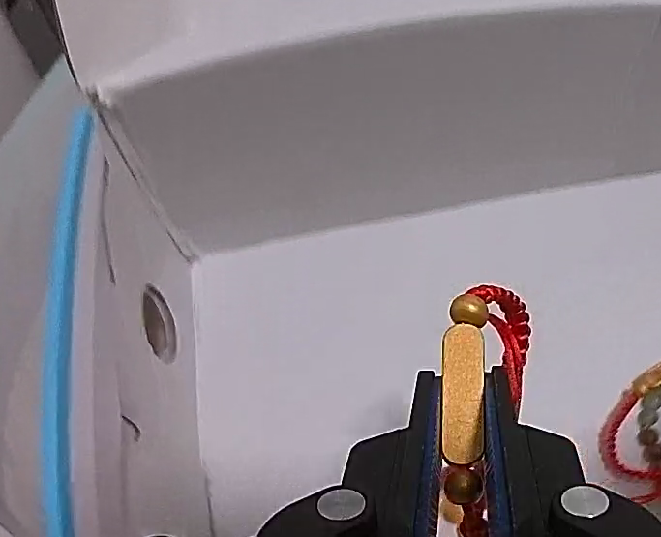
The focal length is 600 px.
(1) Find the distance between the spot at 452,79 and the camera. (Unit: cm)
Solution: Roughly 23.3 cm from the viewpoint.
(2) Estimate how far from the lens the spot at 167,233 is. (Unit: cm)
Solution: About 28.9 cm from the camera.
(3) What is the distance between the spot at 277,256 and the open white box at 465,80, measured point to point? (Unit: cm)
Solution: It comes to 13.1 cm.
